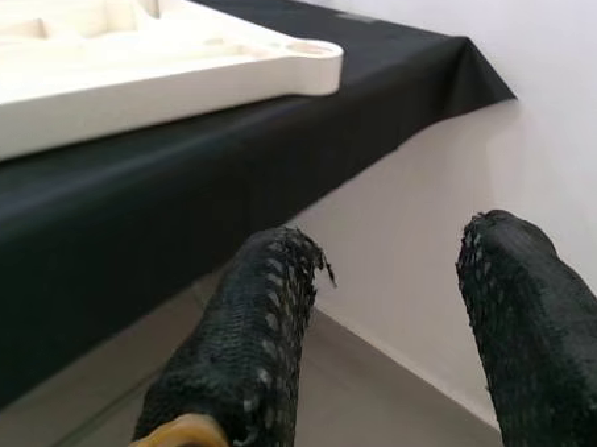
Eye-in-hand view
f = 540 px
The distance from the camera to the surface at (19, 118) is 0.35 m.
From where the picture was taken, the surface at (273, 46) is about 0.46 m away.
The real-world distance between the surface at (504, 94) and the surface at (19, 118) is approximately 0.52 m.
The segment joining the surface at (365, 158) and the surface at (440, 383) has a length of 0.49 m.
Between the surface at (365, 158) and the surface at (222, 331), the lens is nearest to the surface at (222, 331).
